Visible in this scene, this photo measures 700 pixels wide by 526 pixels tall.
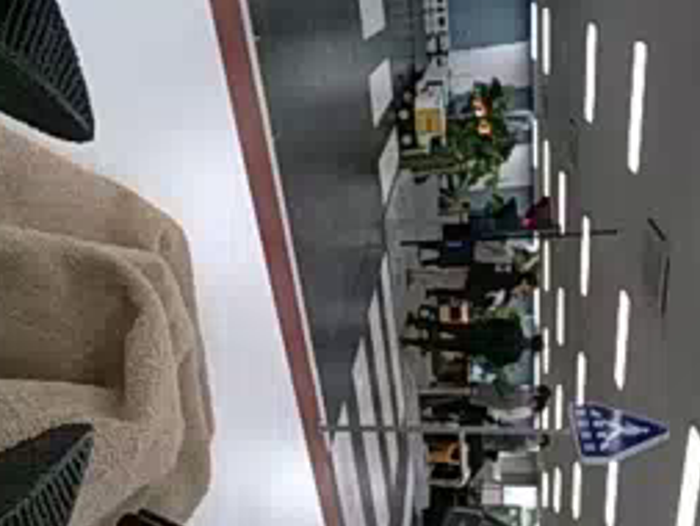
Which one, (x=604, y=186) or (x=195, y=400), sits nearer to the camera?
(x=195, y=400)

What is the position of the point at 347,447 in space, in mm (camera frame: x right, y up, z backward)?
(-24, -1456, -4692)

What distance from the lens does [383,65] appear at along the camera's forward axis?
24.347 ft

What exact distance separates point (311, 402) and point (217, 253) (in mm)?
3247

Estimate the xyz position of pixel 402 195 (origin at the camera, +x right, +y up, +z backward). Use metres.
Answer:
(0.690, 0.895, -8.038)

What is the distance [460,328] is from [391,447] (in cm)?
163.6

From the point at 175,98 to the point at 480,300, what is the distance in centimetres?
742.8

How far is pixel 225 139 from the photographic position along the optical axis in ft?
1.900

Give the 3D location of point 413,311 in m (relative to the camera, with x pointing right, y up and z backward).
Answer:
(0.819, -0.634, -7.821)

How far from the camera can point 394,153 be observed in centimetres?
804.1

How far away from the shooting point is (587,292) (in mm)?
8644

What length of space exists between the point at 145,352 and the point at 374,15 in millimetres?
7211

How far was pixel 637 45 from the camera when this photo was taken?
5.956 meters

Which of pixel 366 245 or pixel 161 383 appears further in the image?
pixel 366 245

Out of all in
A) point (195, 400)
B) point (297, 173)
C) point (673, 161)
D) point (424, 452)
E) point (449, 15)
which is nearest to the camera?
point (195, 400)

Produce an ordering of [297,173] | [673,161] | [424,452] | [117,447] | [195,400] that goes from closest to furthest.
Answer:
[117,447] → [195,400] → [297,173] → [673,161] → [424,452]

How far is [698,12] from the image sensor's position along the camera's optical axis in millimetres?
4490

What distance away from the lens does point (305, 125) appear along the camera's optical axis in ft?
12.871

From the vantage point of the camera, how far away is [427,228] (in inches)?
326.85

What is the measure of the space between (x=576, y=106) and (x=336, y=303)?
6.166 metres

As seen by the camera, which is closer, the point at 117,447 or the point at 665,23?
the point at 117,447

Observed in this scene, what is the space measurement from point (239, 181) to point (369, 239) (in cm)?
529.3

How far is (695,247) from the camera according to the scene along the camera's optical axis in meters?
4.720
